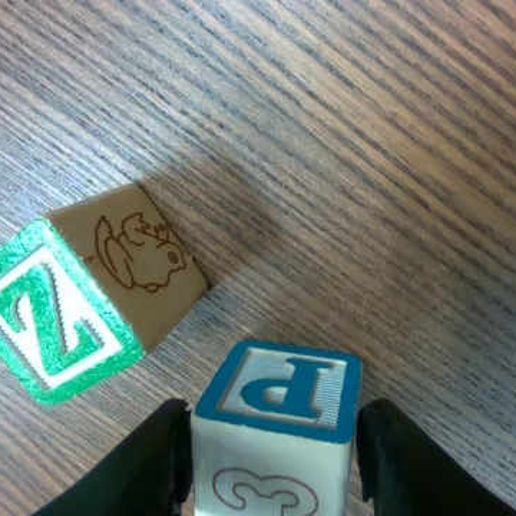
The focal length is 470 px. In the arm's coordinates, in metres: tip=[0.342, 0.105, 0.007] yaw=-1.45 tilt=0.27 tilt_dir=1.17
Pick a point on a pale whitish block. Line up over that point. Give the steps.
Pale whitish block: pixel (274, 414)
Where the gripper would land: (278, 423)
Error right in the image ≈ 0.002 m
Error up in the image ≈ 0.008 m
Image right, in the arm's axes = (cos(yaw), sin(yaw)) = (cos(-1.45), sin(-1.45)) = (0.121, -0.993)
Image up, in the arm's axes = (-sin(yaw), cos(yaw)) = (0.993, 0.121)
Move = error right · image right + error up · image up = 0.002 · (0.121, -0.993) + 0.008 · (0.993, 0.121) = (0.008, -0.001) m
Goal = tip + move = (0.342, 0.105) + (0.008, -0.001) = (0.350, 0.104) m
Distance to move = √(0.008² + (-0.001)²) = 0.008 m
Lined up to begin with (within 0.02 m)? 0.008 < 0.02, so yes
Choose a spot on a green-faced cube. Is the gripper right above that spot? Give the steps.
Green-faced cube: pixel (83, 291)
Where the gripper would land: (278, 423)
Error right in the image ≈ -0.030 m
Error up in the image ≈ 0.032 m
Image right, in the arm's axes = (cos(yaw), sin(yaw)) = (cos(-1.45), sin(-1.45)) = (0.121, -0.993)
Image up, in the arm's axes = (-sin(yaw), cos(yaw)) = (0.993, 0.121)
Move = error right · image right + error up · image up = -0.030 · (0.121, -0.993) + 0.032 · (0.993, 0.121) = (0.028, 0.034) m
Goal = tip + move = (0.342, 0.105) + (0.028, 0.034) = (0.370, 0.139) m
Distance to move = √(0.028² + 0.034²) = 0.044 m
Lined up (within 0.02 m)? 0.044 ≥ 0.02, so no
